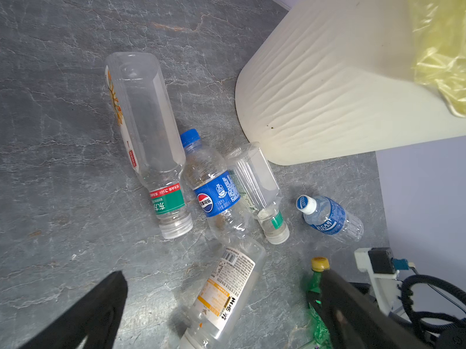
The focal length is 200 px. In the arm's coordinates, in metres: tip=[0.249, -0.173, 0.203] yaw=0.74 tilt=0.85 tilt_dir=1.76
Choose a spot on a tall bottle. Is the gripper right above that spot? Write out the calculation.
Tall bottle: pixel (132, 70)
Where the gripper would land: (141, 245)
Offset right in the image ≈ -0.036 m
Offset up in the image ≈ 0.180 m
Image right, in the arm's axes = (cos(yaw), sin(yaw)) = (cos(0.74), sin(0.74)) = (0.738, 0.674)
Image up, in the arm's axes = (-sin(yaw), cos(yaw)) = (-0.674, 0.738)
Move = offset right · image right + offset up · image up = -0.036 · (0.738, 0.674) + 0.180 · (-0.674, 0.738) = (-0.148, 0.109) m
Goal = tip + move = (0.249, -0.173) + (-0.148, 0.109) = (0.101, -0.064) m
Distance to move = √((-0.148)² + 0.109²) = 0.184 m
Lined up (within 0.02 m)? 0.184 ≥ 0.02, so no
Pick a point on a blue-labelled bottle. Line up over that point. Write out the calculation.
Blue-labelled bottle: pixel (324, 215)
Where the gripper would land: (141, 245)
Offset right in the image ≈ 0.309 m
Offset up in the image ≈ 0.036 m
Image right, in the arm's axes = (cos(yaw), sin(yaw)) = (cos(0.74), sin(0.74)) = (0.738, 0.674)
Image up, in the arm's axes = (-sin(yaw), cos(yaw)) = (-0.674, 0.738)
Move = offset right · image right + offset up · image up = 0.309 · (0.738, 0.674) + 0.036 · (-0.674, 0.738) = (0.204, 0.235) m
Goal = tip + move = (0.249, -0.173) + (0.204, 0.235) = (0.453, 0.062) m
Distance to move = √(0.204² + 0.235²) = 0.311 m
Lined up to begin with (within 0.02 m)? 0.311 ≥ 0.02, so no
